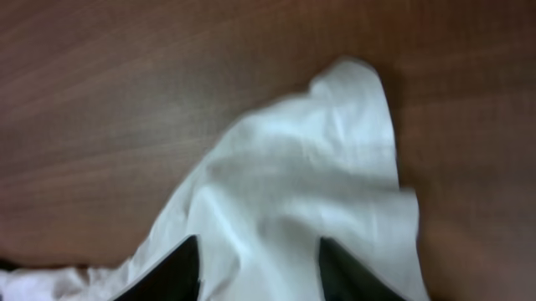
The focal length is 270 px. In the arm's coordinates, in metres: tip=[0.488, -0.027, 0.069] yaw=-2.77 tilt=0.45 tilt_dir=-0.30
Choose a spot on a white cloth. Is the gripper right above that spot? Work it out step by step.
White cloth: pixel (293, 183)
Where the gripper would land: (305, 196)
Offset right in the picture ≈ -0.007 m
Offset up in the picture ≈ 0.006 m
Picture right, in the arm's axes = (cos(yaw), sin(yaw)) = (cos(-2.77), sin(-2.77)) = (-0.932, -0.363)
Picture up, in the arm's axes = (-sin(yaw), cos(yaw)) = (0.363, -0.932)
Move = offset right × picture right + offset up × picture up = -0.007 × (-0.932, -0.363) + 0.006 × (0.363, -0.932) = (0.009, -0.003) m
Goal = tip + move = (0.488, -0.027) + (0.009, -0.003) = (0.497, -0.030) m
Length of the move = √(0.009² + (-0.003)²) = 0.009 m
Lined up (within 0.02 m)? 0.009 < 0.02, so yes
